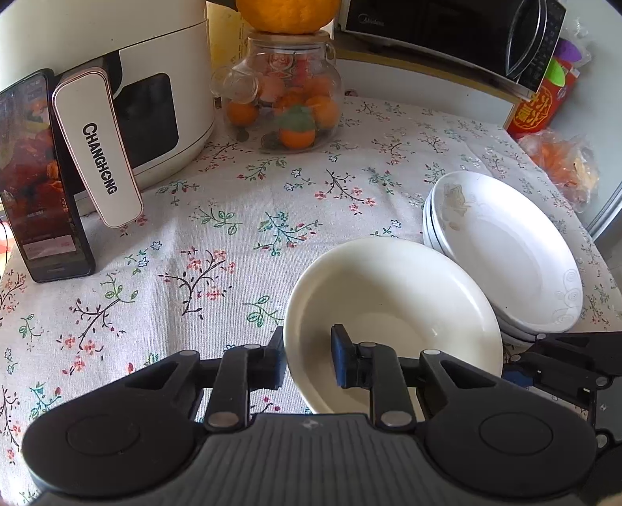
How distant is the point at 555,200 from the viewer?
352 mm

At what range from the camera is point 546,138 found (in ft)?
1.95

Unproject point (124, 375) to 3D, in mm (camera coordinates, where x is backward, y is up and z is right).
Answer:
(-143, -74, -115)

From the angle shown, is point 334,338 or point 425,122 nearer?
point 334,338

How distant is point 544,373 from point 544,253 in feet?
0.58

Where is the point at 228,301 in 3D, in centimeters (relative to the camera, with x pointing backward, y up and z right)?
(-18.6, -3.2, -5.4)

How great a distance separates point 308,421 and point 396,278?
0.399ft

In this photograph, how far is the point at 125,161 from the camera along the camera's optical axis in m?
0.15

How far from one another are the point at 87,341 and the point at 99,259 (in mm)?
69

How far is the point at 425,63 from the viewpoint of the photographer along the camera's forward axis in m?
0.42

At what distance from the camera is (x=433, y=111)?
0.45 meters

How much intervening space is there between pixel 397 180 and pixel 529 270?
165 millimetres

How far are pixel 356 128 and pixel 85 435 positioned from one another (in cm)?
38.4

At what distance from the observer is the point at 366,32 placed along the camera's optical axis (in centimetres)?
32.1

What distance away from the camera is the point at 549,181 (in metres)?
0.38

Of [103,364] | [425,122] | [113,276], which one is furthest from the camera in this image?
[425,122]

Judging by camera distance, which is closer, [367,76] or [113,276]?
[113,276]

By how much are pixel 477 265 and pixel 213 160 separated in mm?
261

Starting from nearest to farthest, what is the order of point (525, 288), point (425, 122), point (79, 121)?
point (79, 121)
point (525, 288)
point (425, 122)

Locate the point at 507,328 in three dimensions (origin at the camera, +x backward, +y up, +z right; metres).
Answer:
(-0.155, -0.047, 0.127)

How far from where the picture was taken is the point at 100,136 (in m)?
0.13

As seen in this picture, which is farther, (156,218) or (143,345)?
(156,218)

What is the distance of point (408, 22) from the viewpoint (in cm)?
31.2
